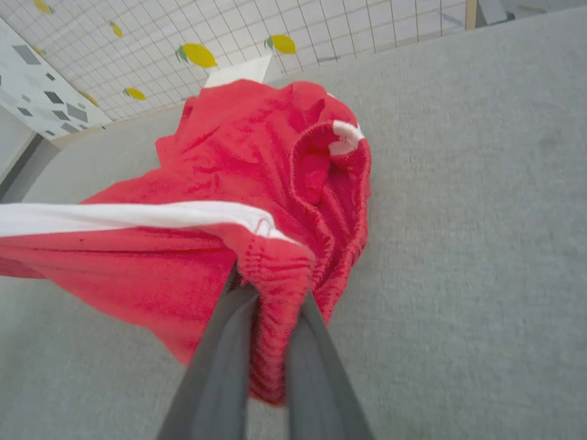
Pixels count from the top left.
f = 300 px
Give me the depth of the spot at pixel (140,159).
35.7 cm

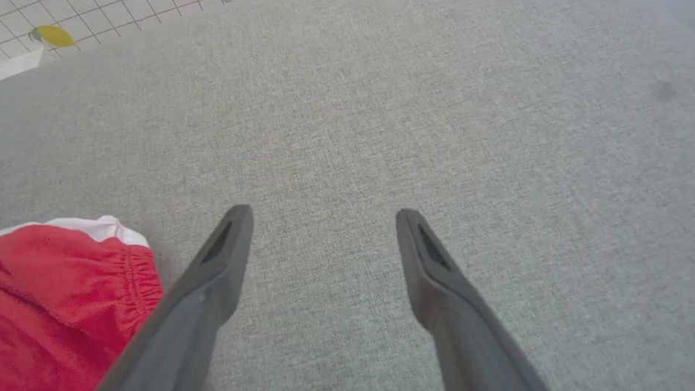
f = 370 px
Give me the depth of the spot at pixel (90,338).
15.0 cm

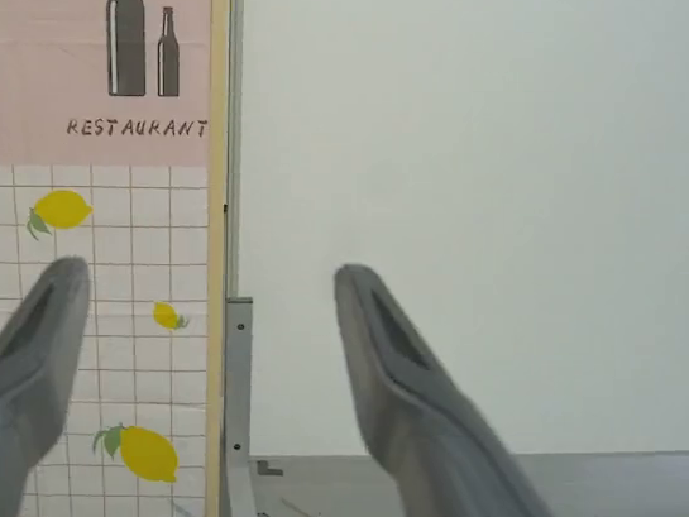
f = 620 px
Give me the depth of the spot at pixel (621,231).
109.6 cm

